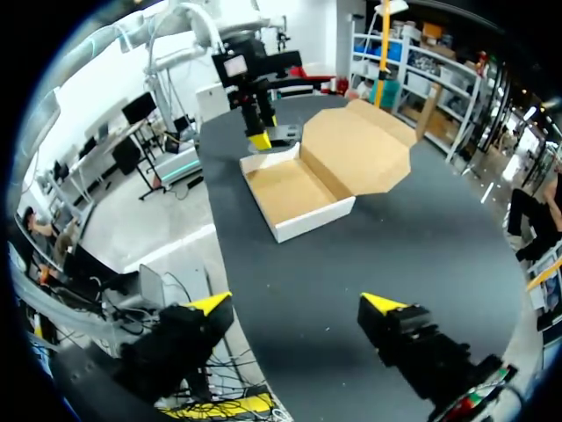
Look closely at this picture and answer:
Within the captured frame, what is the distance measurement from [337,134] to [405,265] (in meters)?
0.282

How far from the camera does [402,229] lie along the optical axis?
0.301m

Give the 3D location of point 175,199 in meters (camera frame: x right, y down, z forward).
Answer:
(-1.121, -0.253, 1.466)

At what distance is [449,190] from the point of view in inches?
14.41

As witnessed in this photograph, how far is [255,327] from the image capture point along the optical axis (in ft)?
0.720

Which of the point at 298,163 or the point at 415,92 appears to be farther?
the point at 415,92

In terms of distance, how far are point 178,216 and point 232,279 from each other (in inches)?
55.24

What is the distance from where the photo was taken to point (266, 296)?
9.65 inches

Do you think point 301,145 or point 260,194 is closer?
point 260,194

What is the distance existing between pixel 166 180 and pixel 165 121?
61.2 centimetres

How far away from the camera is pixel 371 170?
11.27 inches

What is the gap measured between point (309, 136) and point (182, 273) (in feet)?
3.373

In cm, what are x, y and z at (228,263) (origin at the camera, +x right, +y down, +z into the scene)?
(-10.3, 5.9, 27.5)

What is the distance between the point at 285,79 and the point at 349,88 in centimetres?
246.8

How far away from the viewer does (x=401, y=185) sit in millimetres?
370

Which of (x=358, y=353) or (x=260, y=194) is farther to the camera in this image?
(x=260, y=194)

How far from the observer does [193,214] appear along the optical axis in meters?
1.342

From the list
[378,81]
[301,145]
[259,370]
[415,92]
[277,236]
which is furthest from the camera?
[415,92]

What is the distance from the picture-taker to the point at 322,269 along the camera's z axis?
266 millimetres

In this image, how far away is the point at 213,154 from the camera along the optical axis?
46.0 cm

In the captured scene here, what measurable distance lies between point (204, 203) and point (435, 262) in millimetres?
1552

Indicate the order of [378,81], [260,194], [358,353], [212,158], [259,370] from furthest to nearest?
1. [378,81]
2. [259,370]
3. [212,158]
4. [260,194]
5. [358,353]

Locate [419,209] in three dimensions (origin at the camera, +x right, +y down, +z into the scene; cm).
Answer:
(26.9, -3.5, 32.7)
